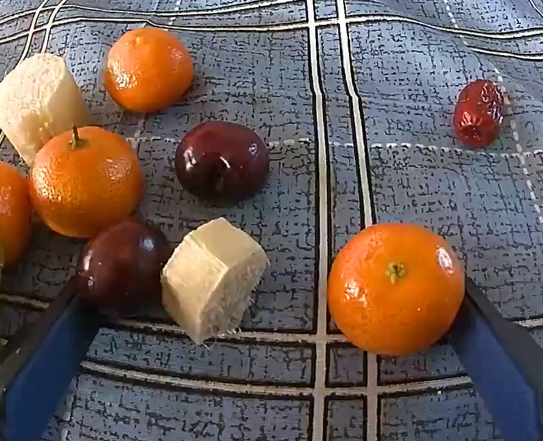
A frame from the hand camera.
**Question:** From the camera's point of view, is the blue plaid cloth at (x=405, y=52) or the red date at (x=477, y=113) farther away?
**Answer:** blue plaid cloth

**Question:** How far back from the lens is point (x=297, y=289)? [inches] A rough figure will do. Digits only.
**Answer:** 5

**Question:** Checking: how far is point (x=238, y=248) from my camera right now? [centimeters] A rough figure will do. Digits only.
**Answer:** 10

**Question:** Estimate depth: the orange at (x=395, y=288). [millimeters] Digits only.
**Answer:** 90

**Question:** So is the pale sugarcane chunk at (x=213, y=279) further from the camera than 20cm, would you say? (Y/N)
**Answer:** N.

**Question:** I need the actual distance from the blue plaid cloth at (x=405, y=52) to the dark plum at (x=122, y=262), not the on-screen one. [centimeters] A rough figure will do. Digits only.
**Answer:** 14

